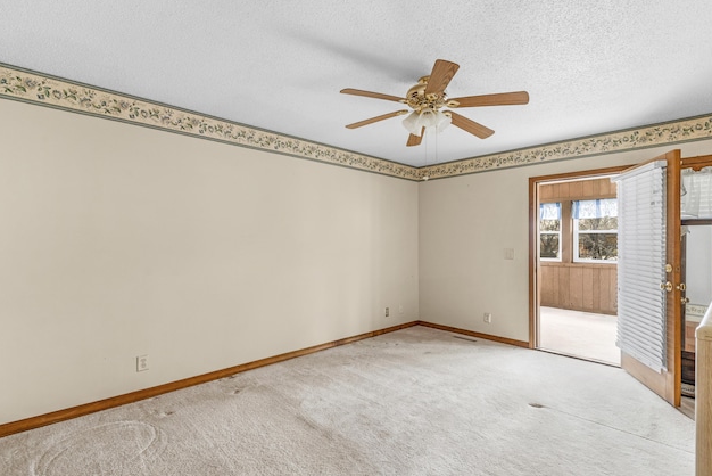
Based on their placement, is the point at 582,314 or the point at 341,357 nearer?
the point at 341,357

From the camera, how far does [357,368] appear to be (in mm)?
3647

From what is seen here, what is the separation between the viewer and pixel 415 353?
4.11m

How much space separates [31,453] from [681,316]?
479 centimetres

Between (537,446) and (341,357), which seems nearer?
(537,446)

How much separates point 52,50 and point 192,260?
1.74m

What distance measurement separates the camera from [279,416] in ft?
8.67

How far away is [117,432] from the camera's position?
2.42m

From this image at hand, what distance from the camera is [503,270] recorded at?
4598mm

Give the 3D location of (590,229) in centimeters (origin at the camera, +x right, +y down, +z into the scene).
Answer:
(448, -16, 679)

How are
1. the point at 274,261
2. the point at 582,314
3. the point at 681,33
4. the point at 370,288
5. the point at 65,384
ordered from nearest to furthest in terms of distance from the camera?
the point at 681,33
the point at 65,384
the point at 274,261
the point at 370,288
the point at 582,314

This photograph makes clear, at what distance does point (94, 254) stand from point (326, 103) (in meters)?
2.16

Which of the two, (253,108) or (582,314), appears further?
(582,314)

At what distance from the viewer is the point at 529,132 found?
3.77 meters

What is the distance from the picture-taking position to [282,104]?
306cm

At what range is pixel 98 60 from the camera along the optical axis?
7.67 ft

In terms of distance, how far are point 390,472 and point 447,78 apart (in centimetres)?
219

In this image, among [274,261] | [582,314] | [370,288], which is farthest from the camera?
[582,314]

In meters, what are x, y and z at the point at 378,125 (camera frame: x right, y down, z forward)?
(0.22, -1.12, 3.58)

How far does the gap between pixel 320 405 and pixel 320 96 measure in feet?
8.03

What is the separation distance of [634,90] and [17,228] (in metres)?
4.54

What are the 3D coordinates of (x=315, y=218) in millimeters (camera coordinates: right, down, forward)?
(-474, -235, 4221)

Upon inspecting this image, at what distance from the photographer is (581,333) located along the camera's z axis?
16.6ft
